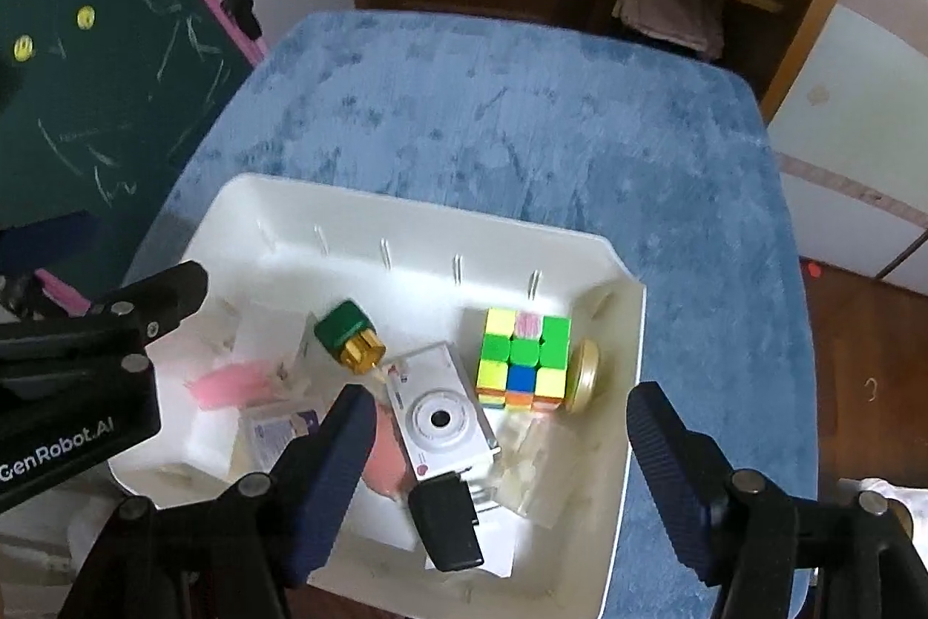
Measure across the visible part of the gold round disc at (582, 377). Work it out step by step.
Actual size ≈ 4.8 cm
Opposite edges: (577, 412), (589, 338)
Apparent size = √((589 - 577)² + (412 - 338)²) = 75 px
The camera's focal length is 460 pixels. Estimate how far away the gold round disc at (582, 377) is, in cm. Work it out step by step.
Distance from the camera = focal length · actual size / apparent size = 460 · 4.8 / 75 = 29.4 cm
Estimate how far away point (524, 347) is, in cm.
28.0
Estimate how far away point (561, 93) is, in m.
0.48
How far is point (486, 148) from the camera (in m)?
0.43
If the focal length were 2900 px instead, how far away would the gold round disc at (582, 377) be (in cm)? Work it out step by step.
Distance from the camera = focal length · actual size / apparent size = 2900 · 4.8 / 75 = 185.6 cm
